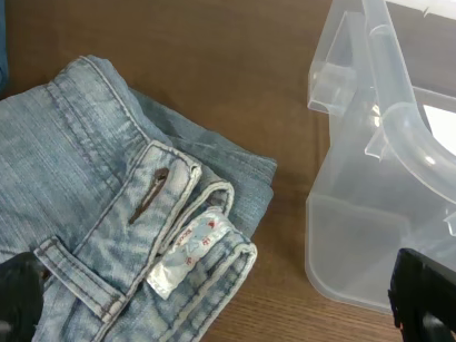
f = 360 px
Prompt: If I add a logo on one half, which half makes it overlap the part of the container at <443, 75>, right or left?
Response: right

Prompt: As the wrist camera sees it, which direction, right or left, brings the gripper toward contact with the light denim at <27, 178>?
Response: left

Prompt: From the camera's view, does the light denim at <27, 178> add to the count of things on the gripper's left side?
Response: yes

